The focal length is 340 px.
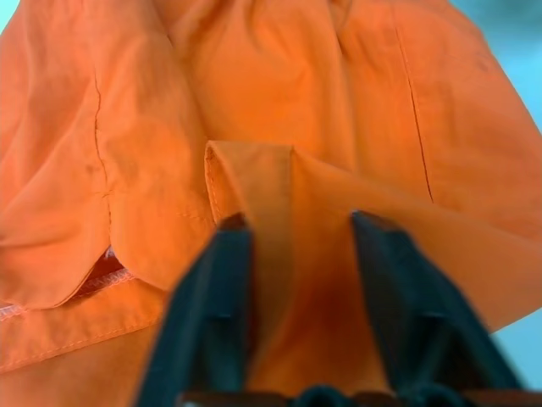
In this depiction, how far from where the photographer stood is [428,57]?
0.481 feet

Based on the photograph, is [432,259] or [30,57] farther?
[30,57]

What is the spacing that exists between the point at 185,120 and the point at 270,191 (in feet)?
0.152

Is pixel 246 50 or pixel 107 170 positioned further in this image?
pixel 246 50

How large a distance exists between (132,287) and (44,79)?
0.329ft

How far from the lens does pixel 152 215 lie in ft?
0.361

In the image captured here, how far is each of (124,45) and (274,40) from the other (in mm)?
72

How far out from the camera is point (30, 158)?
0.145 m

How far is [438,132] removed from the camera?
0.450 feet

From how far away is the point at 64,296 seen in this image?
0.393ft

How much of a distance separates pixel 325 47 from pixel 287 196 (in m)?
0.088

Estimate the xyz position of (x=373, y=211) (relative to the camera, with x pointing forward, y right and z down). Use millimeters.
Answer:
(106, 32, 2)

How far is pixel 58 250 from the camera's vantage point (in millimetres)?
129

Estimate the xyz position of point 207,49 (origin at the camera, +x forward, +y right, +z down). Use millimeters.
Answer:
(170, -32, -80)

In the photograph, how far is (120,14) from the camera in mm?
137

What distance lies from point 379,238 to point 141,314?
0.089m

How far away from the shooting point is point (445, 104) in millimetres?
139

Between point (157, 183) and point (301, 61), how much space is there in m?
0.091

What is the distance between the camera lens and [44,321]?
4.72 inches

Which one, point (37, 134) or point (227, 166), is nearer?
point (227, 166)

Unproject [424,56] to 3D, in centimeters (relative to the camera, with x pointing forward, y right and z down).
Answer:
(14.7, 6.8, -6.7)
